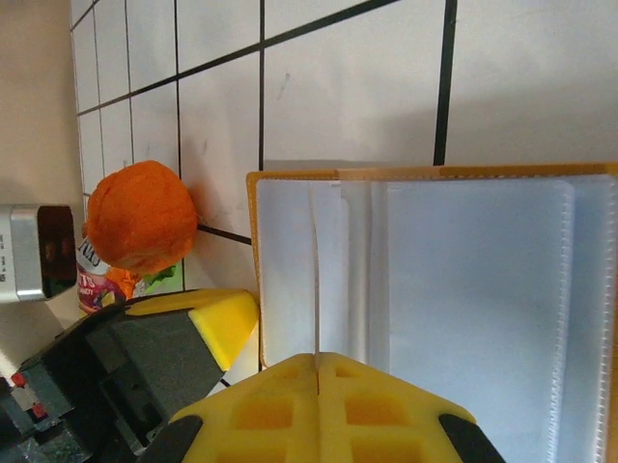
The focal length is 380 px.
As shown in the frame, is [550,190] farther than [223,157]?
No

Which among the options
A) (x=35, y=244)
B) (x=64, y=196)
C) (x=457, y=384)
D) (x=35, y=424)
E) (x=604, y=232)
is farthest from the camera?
(x=64, y=196)

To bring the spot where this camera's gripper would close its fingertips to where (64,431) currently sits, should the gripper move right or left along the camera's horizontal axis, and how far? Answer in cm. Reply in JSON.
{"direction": "left", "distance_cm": 9.4}

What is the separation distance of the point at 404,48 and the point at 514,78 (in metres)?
0.040

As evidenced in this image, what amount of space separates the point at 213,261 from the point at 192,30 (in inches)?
5.73

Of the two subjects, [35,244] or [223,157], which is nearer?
[35,244]

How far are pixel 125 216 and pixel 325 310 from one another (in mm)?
126

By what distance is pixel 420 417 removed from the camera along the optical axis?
62 mm

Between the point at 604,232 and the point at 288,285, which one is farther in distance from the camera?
the point at 288,285

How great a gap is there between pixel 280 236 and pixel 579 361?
0.119 meters

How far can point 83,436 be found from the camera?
0.149m

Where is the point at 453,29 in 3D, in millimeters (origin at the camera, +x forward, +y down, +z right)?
(115, -63, 44)

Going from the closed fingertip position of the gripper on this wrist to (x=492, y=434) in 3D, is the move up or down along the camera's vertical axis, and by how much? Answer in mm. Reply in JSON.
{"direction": "down", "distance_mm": 23}

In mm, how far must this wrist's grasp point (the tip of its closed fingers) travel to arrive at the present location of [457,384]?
50

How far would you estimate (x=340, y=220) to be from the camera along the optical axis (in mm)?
147

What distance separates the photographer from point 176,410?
6.89 inches

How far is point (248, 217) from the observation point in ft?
0.685

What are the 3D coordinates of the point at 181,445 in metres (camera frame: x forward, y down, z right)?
(0.057, 0.032, -0.019)

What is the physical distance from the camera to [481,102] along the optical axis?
0.364 feet

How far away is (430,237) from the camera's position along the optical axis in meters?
0.119

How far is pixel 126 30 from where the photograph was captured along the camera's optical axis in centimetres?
32.2

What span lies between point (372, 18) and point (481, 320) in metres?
0.109

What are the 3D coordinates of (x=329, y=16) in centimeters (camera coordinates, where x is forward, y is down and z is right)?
(15.1, -8.7, 0.8)

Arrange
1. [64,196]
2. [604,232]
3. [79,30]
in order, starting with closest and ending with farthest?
[604,232], [79,30], [64,196]

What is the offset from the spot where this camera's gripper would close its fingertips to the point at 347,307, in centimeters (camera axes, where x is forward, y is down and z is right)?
(5.5, -0.7, 1.3)

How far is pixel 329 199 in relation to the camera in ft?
0.491

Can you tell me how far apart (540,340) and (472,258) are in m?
0.027
